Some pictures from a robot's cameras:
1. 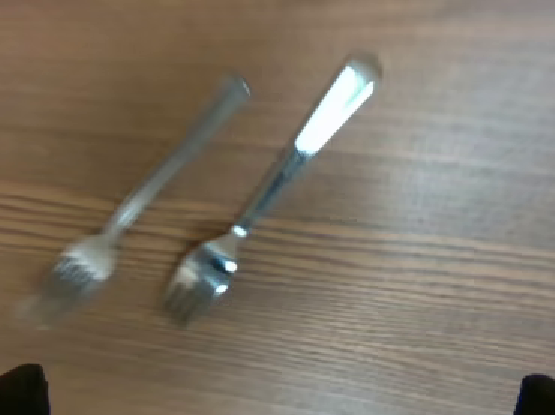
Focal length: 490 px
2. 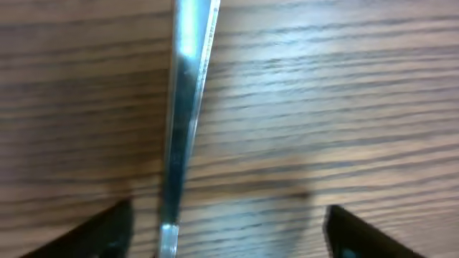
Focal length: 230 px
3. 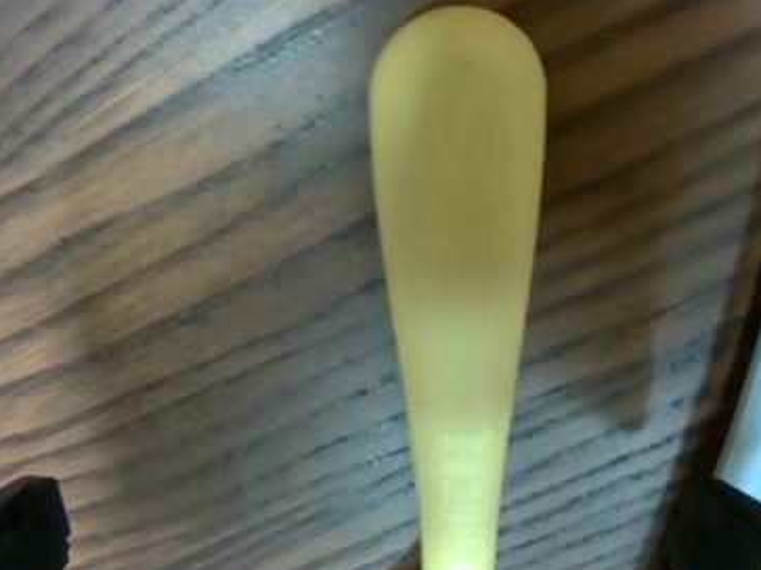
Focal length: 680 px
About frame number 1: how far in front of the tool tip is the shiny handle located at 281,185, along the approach 7.1 in
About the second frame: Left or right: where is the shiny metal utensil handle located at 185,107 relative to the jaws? Left
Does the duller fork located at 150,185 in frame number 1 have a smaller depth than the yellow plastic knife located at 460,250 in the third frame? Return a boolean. False
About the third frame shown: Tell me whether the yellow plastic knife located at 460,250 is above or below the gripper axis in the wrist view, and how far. Up 1.4 in
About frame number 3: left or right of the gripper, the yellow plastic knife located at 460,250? Right
